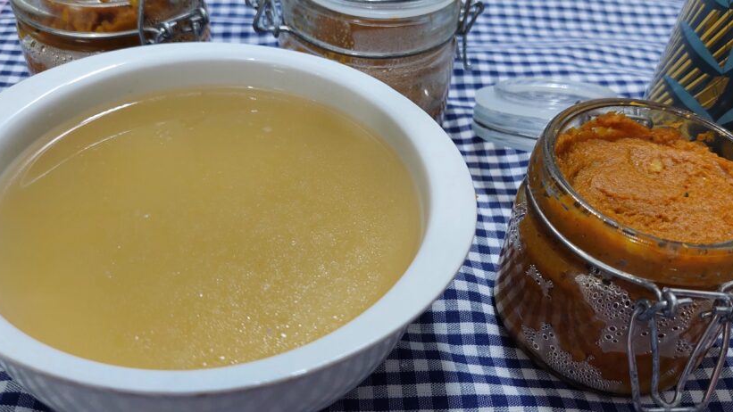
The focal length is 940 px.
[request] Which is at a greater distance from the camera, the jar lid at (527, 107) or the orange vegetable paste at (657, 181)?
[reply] The jar lid
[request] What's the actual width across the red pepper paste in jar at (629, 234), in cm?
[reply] ~9.4 cm
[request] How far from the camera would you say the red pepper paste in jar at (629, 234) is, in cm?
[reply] ~32.0 cm
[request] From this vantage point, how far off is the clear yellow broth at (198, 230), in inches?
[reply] ~14.0 in
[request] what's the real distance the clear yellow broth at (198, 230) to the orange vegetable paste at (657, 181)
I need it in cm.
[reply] ~17.4 cm
